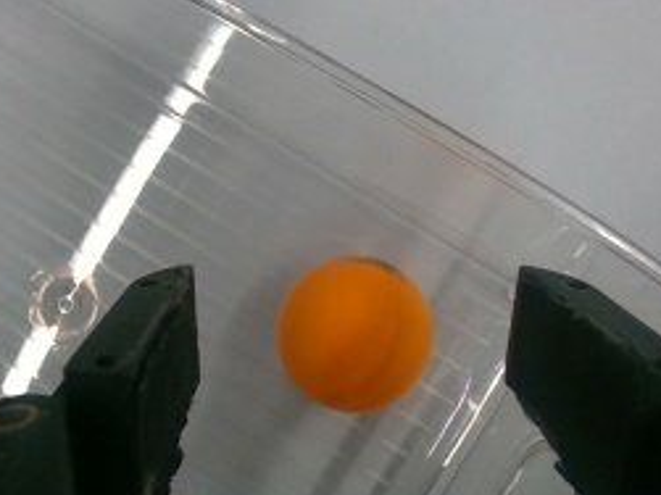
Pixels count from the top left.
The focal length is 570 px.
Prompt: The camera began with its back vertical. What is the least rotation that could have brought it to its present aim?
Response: 89°

